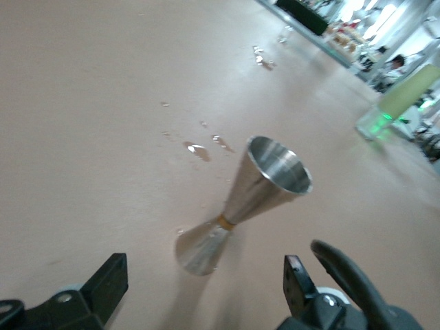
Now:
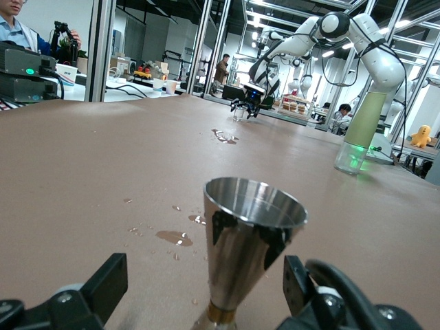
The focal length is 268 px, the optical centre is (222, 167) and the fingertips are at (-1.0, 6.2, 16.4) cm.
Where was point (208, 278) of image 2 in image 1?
[226, 199]
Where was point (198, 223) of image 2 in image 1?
[218, 144]
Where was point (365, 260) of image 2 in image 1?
[338, 217]
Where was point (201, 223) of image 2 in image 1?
[221, 145]
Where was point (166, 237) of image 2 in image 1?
[191, 148]
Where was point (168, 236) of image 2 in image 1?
[192, 147]
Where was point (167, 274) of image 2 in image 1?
[186, 179]
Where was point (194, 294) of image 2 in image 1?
[204, 200]
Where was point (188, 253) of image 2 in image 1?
[206, 167]
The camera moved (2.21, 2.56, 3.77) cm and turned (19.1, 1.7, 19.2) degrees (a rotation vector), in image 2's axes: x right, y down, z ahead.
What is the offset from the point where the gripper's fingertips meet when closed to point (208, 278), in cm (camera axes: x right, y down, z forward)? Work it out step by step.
In image 1: (226, 199)
Lens distortion: small
With the camera's turn undone = (226, 199) rotated by (-19.1, -1.7, -19.2) degrees = (245, 293)
Parallax in x = 245 - 208 = 37 px
Pixels from centre = 245 - 222 = 23 px
Depth = (focal length * move right - pixels from centre * move ahead) / parallax = (268 * 2.21 - 23 * 3.77) / 37 = (592.28 - 86.71) / 37 = 505.57 / 37 = 13.7 cm
Right of the camera = (x - centre x) * depth / focal length = (208 - 222) * 13.7 / 268 = -0.7 cm
Down from the camera = (y - centre y) * depth / focal length = (278 - 167) * 13.7 / 268 = 5.7 cm
Offset = (right, down, depth) - fingertips = (-0.7, 5.7, 13.7) - (-1.0, 6.2, 16.4) = (0.3, -0.5, -2.7) cm
Would closing now pinch that exact spot? maybe
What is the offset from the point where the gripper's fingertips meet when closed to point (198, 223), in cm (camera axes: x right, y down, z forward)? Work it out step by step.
In image 1: (218, 144)
Lens distortion: small
With the camera's turn undone = (218, 144) rotated by (-19.1, -1.7, -19.2) degrees = (218, 237)
Parallax in x = 218 - 198 = 20 px
Pixels from centre = 218 - 222 = -4 px
Depth = (focal length * move right - pixels from centre * move ahead) / parallax = (268 * 2.21 - (-4) * 3.77) / 20 = (592.28 - (-15.08)) / 20 = 607.36 / 20 = 30.4 cm
Right of the camera = (x - centre x) * depth / focal length = (198 - 222) * 30.4 / 268 = -2.7 cm
Down from the camera = (y - centre y) * depth / focal length = (223 - 167) * 30.4 / 268 = 6.4 cm
Offset = (right, down, depth) - fingertips = (-2.7, 6.4, 30.4) - (-1.0, 6.2, 16.4) = (-1.7, 0.2, 14.0) cm
Would closing now pinch that exact spot? no
